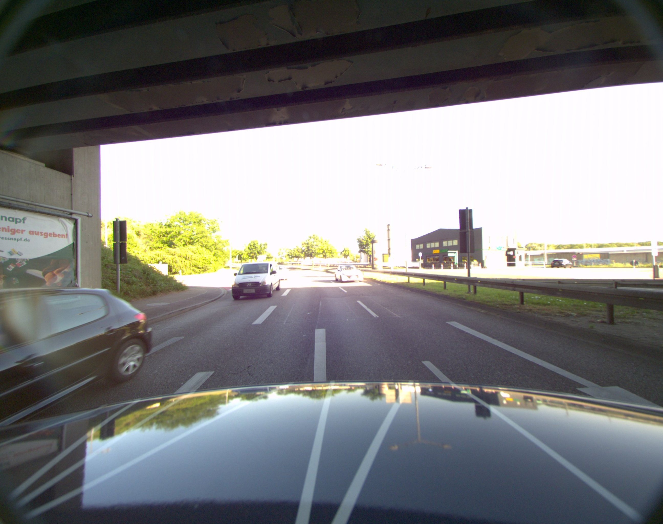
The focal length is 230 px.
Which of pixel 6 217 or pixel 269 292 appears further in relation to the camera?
pixel 269 292

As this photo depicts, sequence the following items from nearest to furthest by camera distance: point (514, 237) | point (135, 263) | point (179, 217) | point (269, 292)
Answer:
point (269, 292)
point (135, 263)
point (514, 237)
point (179, 217)

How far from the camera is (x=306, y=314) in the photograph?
7.94m

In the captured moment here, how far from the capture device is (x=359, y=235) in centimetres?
5492

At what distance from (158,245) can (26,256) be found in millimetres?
54366

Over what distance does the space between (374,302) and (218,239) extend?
5586 centimetres

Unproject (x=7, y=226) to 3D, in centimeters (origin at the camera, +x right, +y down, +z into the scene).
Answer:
(-839, -98, 601)

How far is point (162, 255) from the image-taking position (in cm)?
4040

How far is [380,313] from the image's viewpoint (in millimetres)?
7580

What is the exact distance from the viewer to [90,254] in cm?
812

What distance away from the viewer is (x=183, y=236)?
50.5 m

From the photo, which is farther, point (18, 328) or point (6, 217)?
point (6, 217)

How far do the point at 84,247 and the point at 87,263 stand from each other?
23.1 inches

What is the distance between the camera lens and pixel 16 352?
2386 mm

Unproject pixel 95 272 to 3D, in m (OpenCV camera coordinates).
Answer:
(-8.43, 0.27, 8.25)

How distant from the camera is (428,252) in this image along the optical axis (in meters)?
52.6

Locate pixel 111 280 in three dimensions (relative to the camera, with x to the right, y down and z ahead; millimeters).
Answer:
(-10287, 748, 10825)

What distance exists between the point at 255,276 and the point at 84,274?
595cm

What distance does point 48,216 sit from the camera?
22.5 feet

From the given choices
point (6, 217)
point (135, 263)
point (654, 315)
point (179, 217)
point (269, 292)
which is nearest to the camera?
point (654, 315)

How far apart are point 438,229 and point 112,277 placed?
51526mm

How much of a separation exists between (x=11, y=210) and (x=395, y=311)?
36.0 feet

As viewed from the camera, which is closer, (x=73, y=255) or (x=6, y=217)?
(x=6, y=217)
